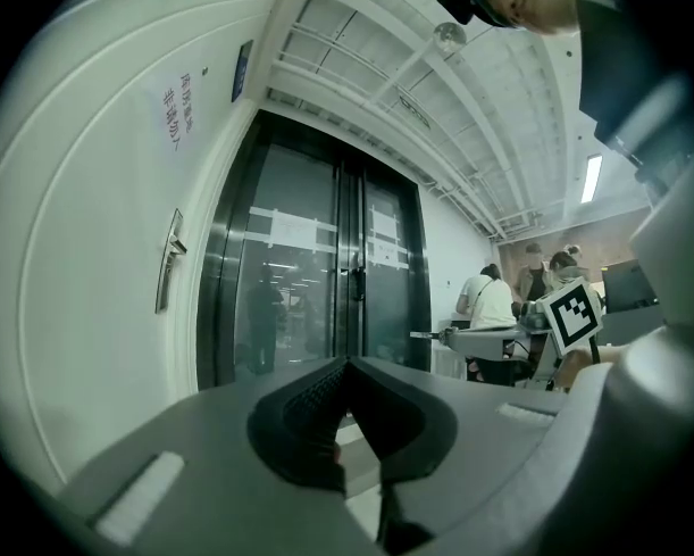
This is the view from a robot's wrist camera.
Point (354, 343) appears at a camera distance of 1.23 metres.
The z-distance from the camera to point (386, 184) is 1.71 metres.
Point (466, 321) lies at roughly 1.38 metres from the camera.
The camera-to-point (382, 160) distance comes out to 1.58 metres.
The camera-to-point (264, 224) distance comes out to 1.01 metres.
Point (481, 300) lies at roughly 1.08 metres from the camera.
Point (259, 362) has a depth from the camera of 0.90 metres.
